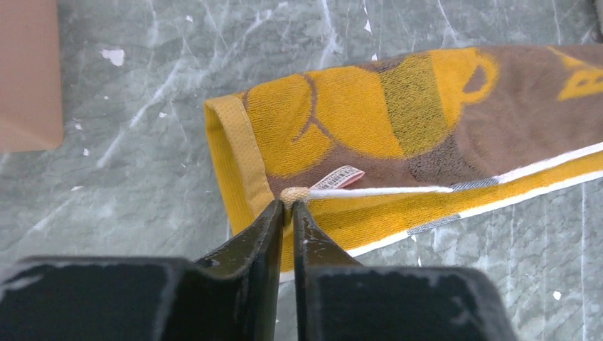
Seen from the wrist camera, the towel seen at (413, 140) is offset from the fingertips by 87 mm right.
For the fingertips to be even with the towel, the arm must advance 78 mm.
